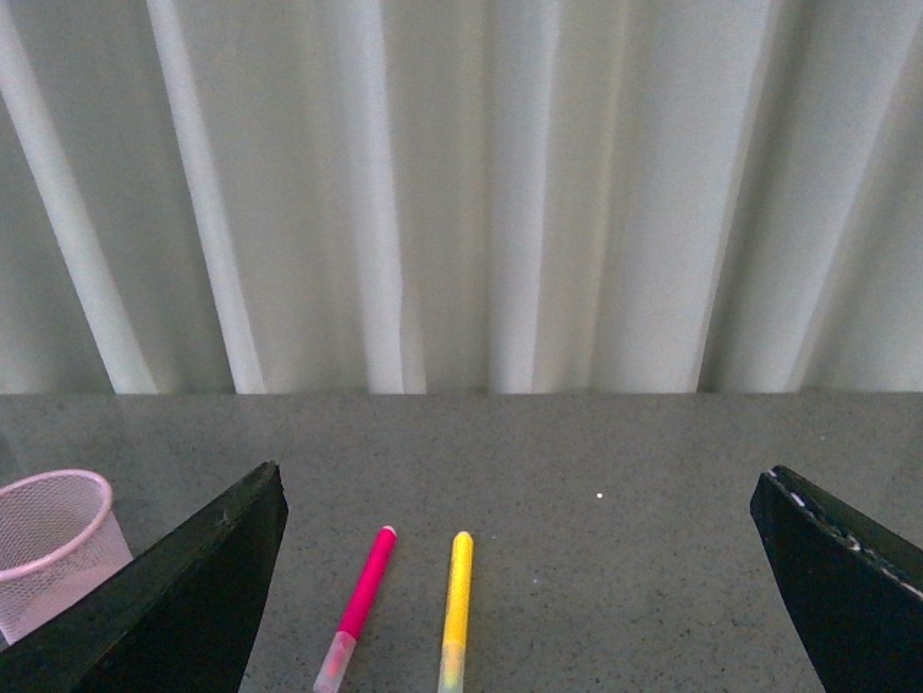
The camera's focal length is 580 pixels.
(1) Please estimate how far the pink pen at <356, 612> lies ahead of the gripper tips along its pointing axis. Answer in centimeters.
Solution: 17.4 cm ahead.
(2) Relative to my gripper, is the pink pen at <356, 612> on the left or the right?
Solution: Left, that's it.
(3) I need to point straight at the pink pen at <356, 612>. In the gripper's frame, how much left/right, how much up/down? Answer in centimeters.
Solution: It's 8.1 cm left and 28.0 cm down.
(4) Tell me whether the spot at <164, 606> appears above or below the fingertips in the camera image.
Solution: In the camera image, the spot at <164, 606> is below the fingertips.
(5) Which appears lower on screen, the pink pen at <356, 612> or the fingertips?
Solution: In the picture, the pink pen at <356, 612> appears lower than the fingertips.
